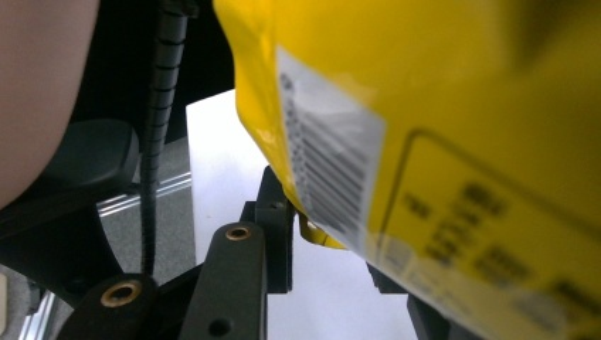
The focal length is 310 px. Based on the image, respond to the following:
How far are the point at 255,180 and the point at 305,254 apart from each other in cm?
8.1

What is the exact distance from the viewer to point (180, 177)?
4.063ft

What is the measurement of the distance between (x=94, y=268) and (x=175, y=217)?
85.8 cm

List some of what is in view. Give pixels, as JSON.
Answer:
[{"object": "bag", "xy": [427, 142]}]

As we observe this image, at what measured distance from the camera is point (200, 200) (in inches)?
10.19

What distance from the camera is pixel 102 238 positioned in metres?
0.29

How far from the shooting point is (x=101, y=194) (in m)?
0.21

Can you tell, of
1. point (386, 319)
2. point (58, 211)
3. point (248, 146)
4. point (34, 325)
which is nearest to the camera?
point (386, 319)

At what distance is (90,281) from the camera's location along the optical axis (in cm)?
29.9

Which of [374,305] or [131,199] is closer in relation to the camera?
[374,305]

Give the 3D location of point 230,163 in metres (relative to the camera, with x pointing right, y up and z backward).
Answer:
(-0.063, 0.005, -0.279)

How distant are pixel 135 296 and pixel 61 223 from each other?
0.24 m

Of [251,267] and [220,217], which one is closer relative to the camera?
[251,267]

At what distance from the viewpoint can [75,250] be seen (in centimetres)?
26.8

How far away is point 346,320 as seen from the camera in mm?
176

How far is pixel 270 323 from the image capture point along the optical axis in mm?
183

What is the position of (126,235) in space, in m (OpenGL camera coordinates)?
(-0.621, -0.238, -1.100)

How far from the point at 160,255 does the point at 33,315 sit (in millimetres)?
405
